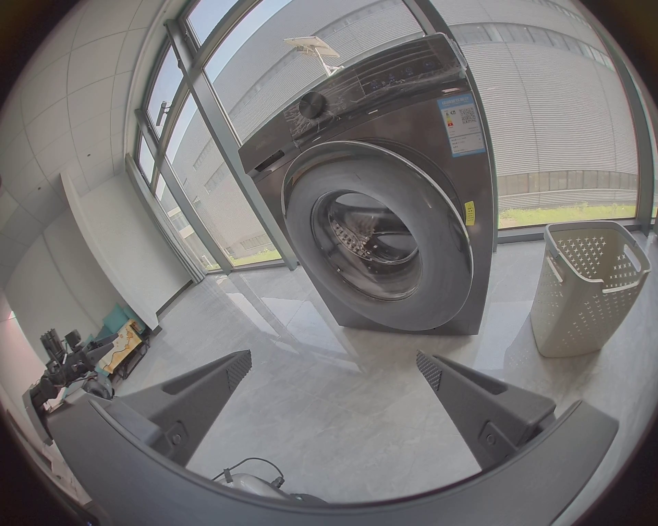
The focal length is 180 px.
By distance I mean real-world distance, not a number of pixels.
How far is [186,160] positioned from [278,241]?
151.1 cm

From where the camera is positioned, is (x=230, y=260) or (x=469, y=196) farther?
(x=230, y=260)

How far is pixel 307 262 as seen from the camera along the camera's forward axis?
571 millimetres

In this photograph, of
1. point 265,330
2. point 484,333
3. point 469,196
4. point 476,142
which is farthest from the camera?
point 265,330

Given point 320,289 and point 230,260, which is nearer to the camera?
point 320,289

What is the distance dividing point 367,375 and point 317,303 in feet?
1.80

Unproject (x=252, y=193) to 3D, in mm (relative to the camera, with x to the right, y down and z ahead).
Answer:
(-594, -538, 1256)

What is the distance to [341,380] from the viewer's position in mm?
600

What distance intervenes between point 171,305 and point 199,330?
198.4cm

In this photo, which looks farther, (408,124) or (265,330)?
(265,330)

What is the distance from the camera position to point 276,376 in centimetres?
72.3

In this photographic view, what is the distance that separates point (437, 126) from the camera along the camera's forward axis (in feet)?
0.77

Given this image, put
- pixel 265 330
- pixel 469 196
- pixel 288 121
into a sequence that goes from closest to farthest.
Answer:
pixel 469 196, pixel 288 121, pixel 265 330

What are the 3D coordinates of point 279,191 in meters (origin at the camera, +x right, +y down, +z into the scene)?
(-0.143, -0.203, 0.477)

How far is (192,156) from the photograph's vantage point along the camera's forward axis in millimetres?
1409

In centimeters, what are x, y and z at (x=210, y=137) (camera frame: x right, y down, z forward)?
(-103.8, -109.9, 117.9)

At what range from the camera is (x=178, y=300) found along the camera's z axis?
101.40 inches

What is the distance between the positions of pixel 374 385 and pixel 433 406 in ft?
0.69

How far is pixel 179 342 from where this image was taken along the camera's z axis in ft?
4.48

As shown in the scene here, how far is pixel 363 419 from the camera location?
0.45 meters

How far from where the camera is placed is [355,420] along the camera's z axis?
457 millimetres

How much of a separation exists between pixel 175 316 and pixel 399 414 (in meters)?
2.90

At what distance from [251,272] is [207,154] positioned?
1384 mm
